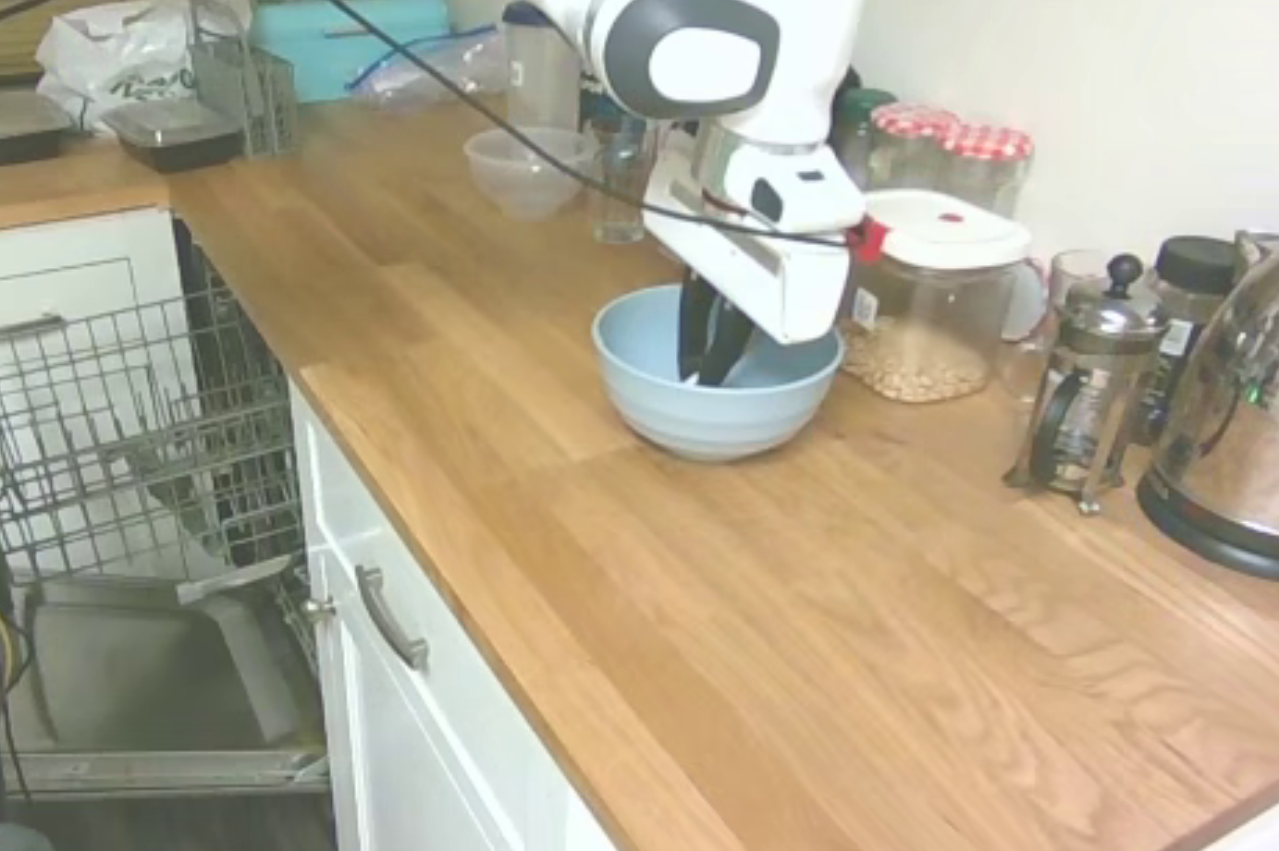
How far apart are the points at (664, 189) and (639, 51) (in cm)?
20.1
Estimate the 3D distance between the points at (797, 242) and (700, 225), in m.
0.11
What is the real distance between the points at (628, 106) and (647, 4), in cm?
6.4
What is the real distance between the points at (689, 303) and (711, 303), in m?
0.02
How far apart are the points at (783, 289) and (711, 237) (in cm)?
8.9
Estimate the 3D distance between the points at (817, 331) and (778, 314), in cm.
2.9
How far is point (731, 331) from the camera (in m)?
0.80
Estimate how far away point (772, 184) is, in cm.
70.0
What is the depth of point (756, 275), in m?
0.75
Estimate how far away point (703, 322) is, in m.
0.85
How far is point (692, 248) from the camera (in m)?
0.81
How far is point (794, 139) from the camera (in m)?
0.71
